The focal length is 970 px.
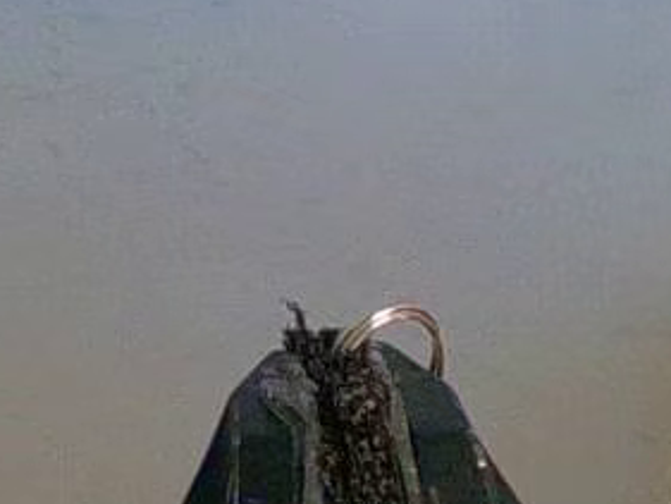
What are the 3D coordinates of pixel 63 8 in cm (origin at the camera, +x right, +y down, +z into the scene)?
(-11.1, -9.9, 38.3)

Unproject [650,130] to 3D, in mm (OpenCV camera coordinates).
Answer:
(116, -45, 376)

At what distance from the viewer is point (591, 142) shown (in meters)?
0.381

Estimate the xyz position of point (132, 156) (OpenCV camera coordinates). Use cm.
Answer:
(-8.9, -4.1, 41.5)

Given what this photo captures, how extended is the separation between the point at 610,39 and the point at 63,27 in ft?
0.695

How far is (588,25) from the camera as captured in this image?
1.170ft

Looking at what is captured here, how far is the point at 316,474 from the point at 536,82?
0.307 m

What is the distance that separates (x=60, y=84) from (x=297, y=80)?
0.103 m

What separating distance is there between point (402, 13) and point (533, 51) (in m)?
0.050

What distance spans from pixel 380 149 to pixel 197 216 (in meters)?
0.089

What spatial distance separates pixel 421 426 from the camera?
9.1 cm

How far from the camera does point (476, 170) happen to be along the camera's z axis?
0.394m

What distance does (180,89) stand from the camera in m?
0.394

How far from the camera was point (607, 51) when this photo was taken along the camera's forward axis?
1.185 feet

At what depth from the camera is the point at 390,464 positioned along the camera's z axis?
0.085 meters

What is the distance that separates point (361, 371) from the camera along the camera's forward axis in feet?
0.326

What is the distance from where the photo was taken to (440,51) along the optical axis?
0.369 m

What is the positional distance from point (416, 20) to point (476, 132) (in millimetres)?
51
